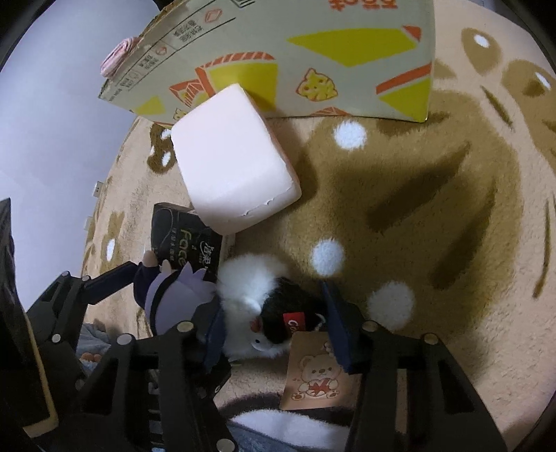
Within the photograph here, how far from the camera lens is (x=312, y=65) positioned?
3.13 inches

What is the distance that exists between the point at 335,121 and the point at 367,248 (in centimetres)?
7.6

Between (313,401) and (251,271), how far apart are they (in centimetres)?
7.5

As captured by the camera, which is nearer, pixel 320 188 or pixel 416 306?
pixel 416 306

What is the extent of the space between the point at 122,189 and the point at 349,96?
0.983 ft

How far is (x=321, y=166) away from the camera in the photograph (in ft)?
0.370

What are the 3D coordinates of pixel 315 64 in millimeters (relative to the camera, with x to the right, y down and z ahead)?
(18, -79, 78)

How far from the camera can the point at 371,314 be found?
0.090 metres

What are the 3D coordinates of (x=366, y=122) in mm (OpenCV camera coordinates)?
(51, -62, 104)

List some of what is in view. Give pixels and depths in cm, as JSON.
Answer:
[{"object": "bear-print card", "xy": [320, 376], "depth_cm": 7.9}]

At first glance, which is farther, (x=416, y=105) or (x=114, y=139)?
(x=114, y=139)

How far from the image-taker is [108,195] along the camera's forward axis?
273 millimetres

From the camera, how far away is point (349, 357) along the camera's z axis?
0.203 ft

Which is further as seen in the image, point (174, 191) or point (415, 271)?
point (174, 191)

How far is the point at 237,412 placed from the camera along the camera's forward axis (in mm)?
109

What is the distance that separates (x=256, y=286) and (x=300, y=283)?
0.023 meters

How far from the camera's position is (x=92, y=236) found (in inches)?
12.90

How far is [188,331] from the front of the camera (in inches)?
2.80
